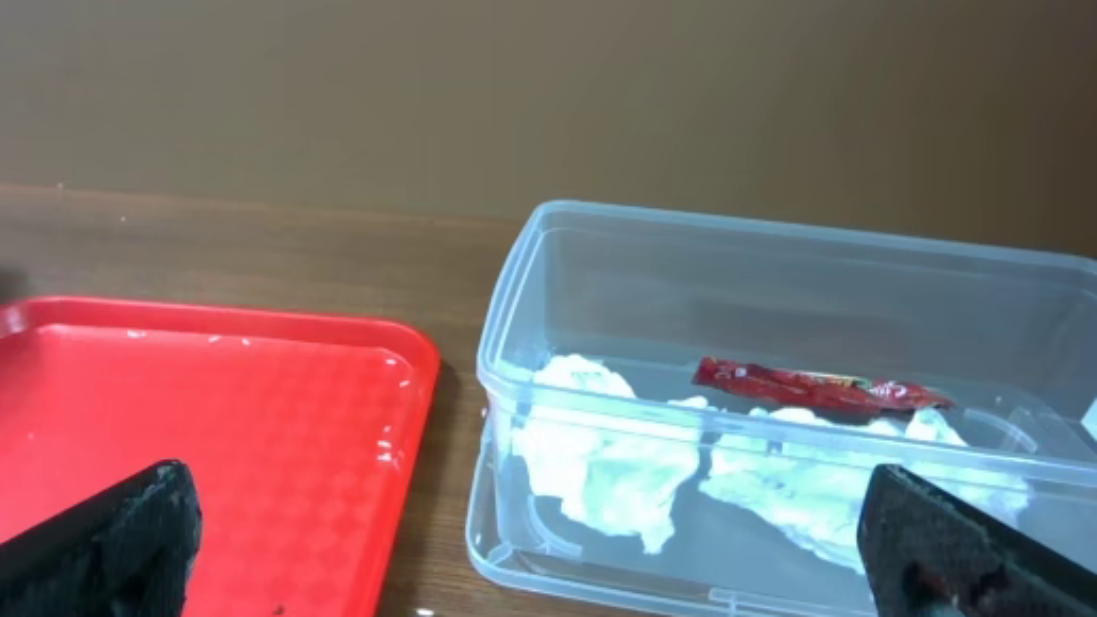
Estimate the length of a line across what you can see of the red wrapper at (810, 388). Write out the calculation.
Actual size ≈ 13.7 cm
Edge pixels: (696, 374), (945, 406)
Size in pixels = √((945 - 696)² + (406 - 374)²) = 251 px
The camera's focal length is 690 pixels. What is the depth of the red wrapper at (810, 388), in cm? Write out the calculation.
Distance from the camera = focal length × actual size / size in pixels = 690 × 13.7 / 251 = 37.7 cm
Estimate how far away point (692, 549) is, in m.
0.31
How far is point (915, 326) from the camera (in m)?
0.40
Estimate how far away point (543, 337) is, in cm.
43.7
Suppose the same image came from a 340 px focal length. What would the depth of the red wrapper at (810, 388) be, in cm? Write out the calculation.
Distance from the camera = focal length × actual size / size in pixels = 340 × 13.7 / 251 = 18.6 cm
